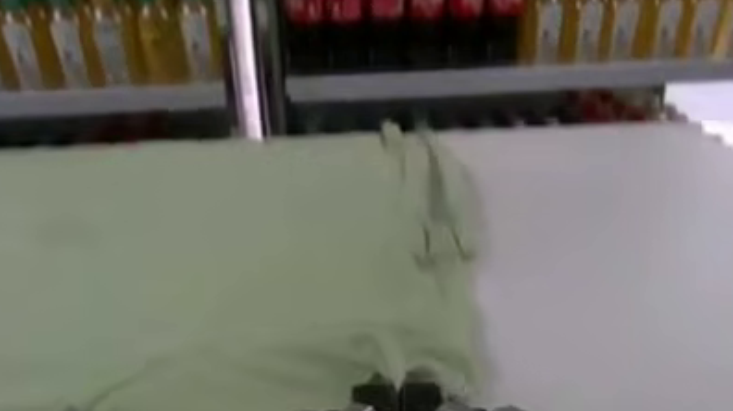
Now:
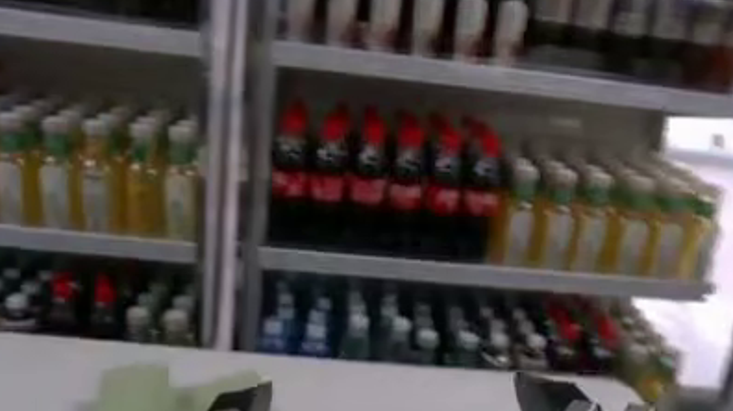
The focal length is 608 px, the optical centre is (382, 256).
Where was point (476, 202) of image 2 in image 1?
[502, 0]
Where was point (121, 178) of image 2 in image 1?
[133, 25]
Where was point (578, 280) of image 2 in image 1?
[613, 72]
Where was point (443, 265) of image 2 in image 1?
[474, 73]
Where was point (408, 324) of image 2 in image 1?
hidden
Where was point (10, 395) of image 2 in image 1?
[102, 185]
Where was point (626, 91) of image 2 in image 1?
out of view
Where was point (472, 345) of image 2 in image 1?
hidden
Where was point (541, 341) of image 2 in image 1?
hidden
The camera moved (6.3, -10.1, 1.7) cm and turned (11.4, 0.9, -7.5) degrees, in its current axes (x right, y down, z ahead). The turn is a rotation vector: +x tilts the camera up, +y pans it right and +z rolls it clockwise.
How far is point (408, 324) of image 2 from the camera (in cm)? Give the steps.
In image 1: hidden, so can't triangulate
Depth: about 118.7 cm
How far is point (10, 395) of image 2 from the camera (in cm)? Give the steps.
In image 1: (102, 185)
Lens distortion: small
With the camera's turn undone = (102, 185) rotated by (-11.4, -0.9, 7.5) degrees = (97, 269)
Parallax in y = 269 - 395 = -126 px
Pixels from centre = 269 - 256 = 13 px
Depth = (focal length * move down - pixels from centre * move ahead) / parallax = (608 * (-10.1) - 13 * 1.7) / (-126) = (-6140.8 - 22.1) / (-126) = -6162.9 / (-126) = 48.9 cm
